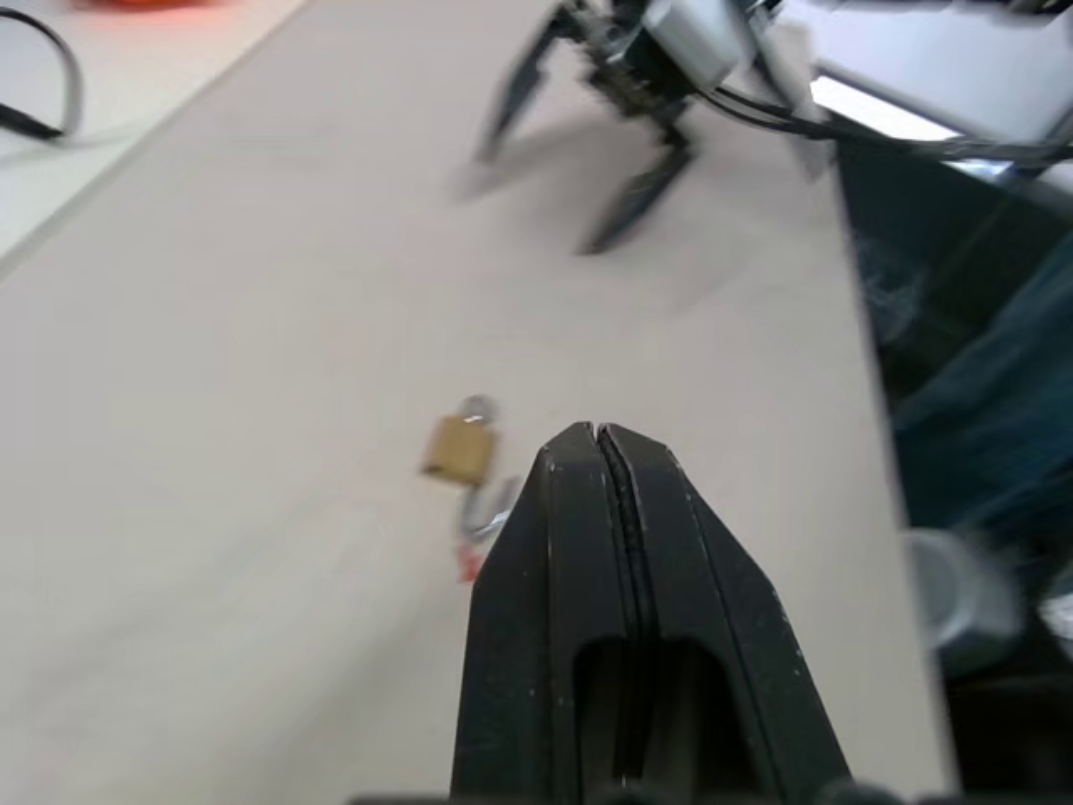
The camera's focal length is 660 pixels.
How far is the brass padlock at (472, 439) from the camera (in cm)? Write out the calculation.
Physical size: about 2.3 cm
Edges: (435, 431), (494, 445)
Size in pixels = sqrt((494 - 435)^2 + (445 - 431)^2) = 61 px
Distance from the camera = focal length * physical size / size in pixels = 660 * 2.3 / 61 = 24.9 cm
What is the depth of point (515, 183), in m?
0.361
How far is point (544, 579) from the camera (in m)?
0.066
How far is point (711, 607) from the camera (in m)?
0.062
